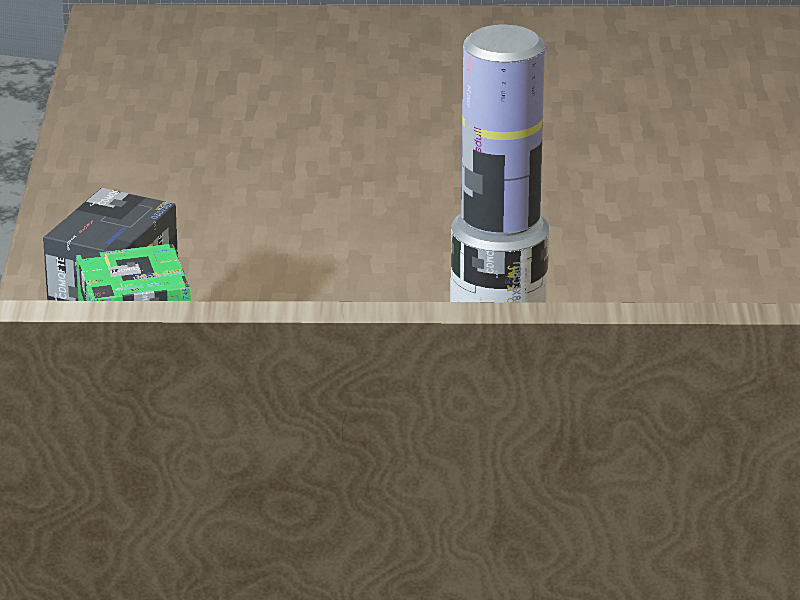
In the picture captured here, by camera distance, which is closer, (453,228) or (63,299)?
(453,228)

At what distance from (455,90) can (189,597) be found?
4.866 feet

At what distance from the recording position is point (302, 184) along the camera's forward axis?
2.684 metres

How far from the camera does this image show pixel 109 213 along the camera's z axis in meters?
2.252

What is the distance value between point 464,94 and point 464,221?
0.093 meters

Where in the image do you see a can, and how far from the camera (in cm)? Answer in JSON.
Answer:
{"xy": [502, 129], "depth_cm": 188.9}

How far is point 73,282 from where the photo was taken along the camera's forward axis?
222.7 centimetres

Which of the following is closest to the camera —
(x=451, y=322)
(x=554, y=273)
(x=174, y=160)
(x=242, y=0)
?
(x=451, y=322)

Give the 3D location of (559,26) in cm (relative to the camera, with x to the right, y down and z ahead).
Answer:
(16.5, -28.3, 299.3)

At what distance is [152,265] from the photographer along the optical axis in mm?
2121

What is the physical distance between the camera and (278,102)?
283.6cm

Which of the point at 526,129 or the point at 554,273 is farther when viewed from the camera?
the point at 554,273

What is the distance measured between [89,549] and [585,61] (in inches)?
62.37

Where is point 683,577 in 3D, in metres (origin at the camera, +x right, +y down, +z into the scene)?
(0.139, 0.136, 1.420)

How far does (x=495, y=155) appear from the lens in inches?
74.77

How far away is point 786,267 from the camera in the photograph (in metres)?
2.545

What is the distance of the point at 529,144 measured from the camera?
1.902 m

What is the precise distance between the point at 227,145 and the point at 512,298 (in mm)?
858
